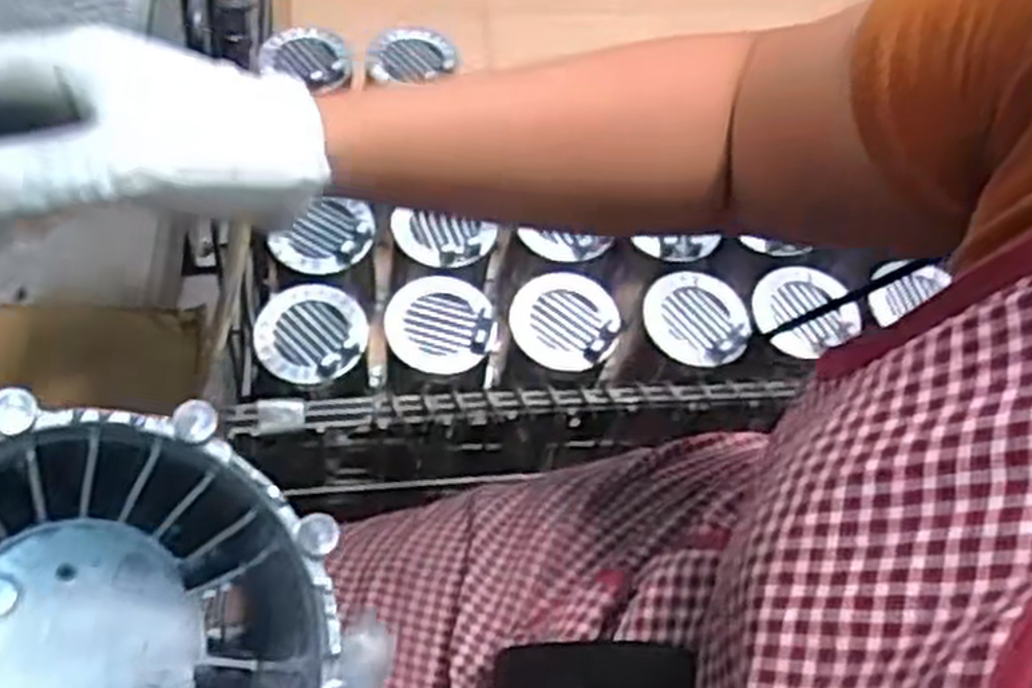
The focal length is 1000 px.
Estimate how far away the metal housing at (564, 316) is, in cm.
80.7
